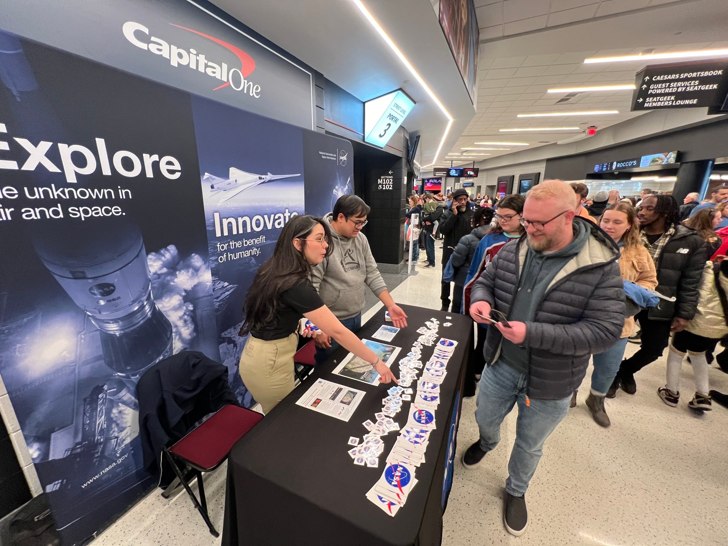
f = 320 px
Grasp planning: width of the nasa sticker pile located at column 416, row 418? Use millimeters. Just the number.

264

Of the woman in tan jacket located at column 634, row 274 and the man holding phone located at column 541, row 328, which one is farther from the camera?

woman in tan jacket

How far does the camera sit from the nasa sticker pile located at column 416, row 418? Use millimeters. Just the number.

1486

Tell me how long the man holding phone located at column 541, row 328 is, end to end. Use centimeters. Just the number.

167.2

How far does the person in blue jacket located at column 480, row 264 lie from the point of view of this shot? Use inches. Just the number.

95.9

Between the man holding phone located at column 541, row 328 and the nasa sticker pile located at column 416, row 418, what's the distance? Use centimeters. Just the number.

69.8

